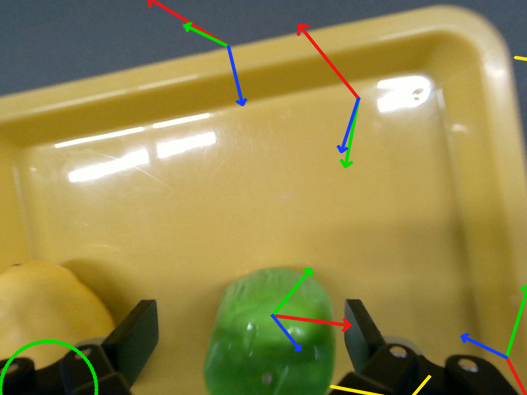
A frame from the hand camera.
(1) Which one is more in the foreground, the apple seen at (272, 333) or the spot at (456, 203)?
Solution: apple seen at (272, 333)
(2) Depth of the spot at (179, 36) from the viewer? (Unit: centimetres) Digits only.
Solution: 21.1
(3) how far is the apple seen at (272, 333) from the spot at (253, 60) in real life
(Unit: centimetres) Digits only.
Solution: 14.7
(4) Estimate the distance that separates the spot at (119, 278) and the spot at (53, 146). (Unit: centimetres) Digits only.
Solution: 10.2
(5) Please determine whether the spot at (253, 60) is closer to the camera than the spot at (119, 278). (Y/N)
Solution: Y.
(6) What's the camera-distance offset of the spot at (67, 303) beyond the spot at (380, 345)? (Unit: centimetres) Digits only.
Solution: 5.8
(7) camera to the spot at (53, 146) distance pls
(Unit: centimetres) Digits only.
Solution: 21.8
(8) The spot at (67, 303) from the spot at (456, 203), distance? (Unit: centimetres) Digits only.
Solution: 23.5
